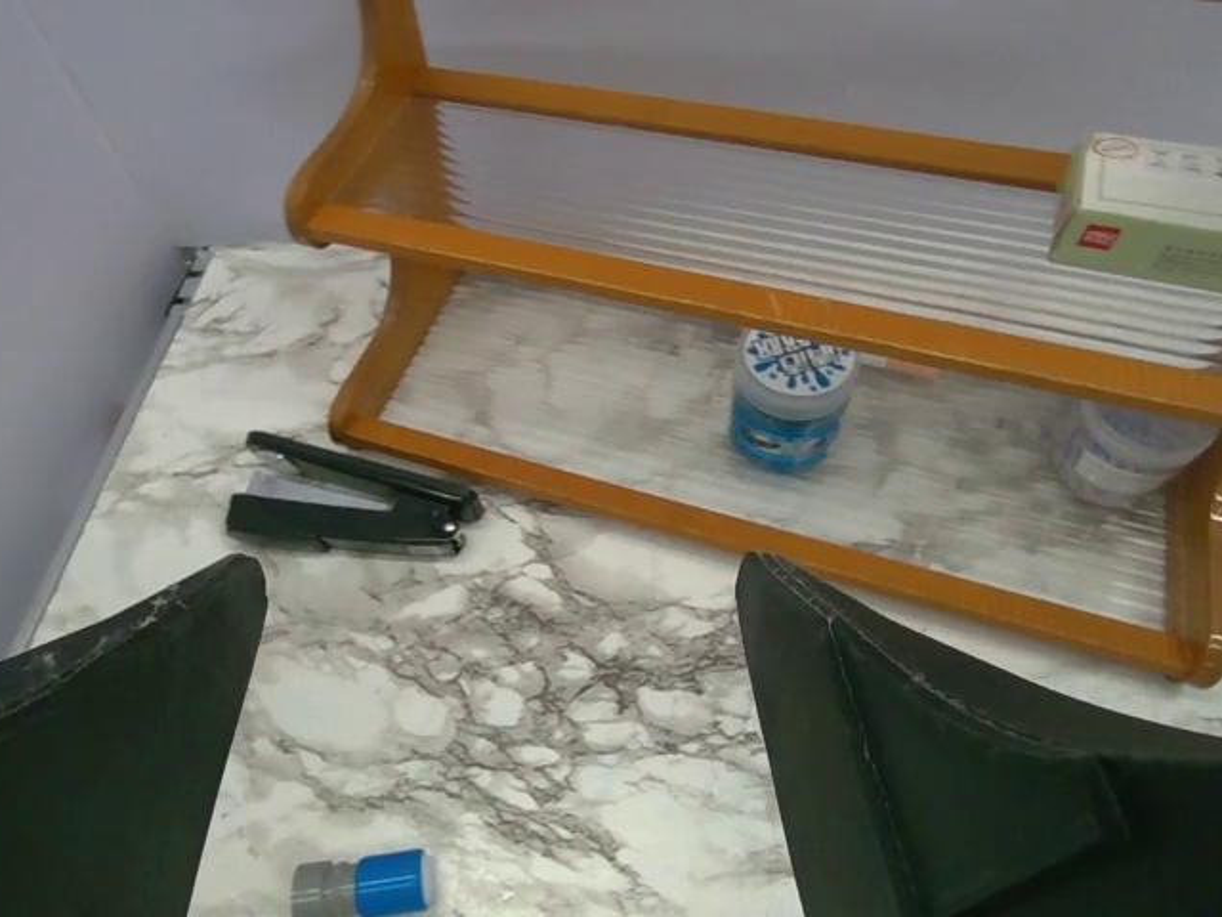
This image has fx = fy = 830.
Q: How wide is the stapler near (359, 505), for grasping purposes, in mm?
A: 54 millimeters
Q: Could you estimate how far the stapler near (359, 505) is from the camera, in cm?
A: 49.2 centimeters
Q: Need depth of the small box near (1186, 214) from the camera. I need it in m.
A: 0.330 meters
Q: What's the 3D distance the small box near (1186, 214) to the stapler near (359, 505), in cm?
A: 42.2 centimeters
